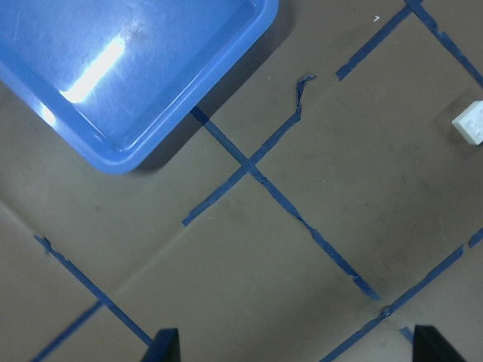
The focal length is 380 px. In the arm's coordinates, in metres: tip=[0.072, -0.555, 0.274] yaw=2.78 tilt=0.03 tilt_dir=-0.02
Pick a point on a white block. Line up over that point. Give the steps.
White block: pixel (477, 121)
Going straight down, the gripper lands at: (284, 219)
Gap right in the picture: about 0.197 m
Gap up in the picture: about 0.102 m
Picture right, in the arm's axes = (cos(yaw), sin(yaw)) = (cos(2.78), sin(2.78)) = (-0.935, 0.354)
Picture up, in the arm's axes = (-sin(yaw), cos(yaw)) = (-0.354, -0.935)
Move = gap right * picture right + gap up * picture up = 0.197 * (-0.935, 0.354) + 0.102 * (-0.354, -0.935) = (-0.220, -0.026) m
Target = tip + move = (0.072, -0.555) + (-0.220, -0.026) = (-0.148, -0.581) m
Distance to move = sqrt((-0.220)^2 + (-0.026)^2) = 0.222 m
Already lined up (within 0.02 m)? 0.222 >= 0.02, so no
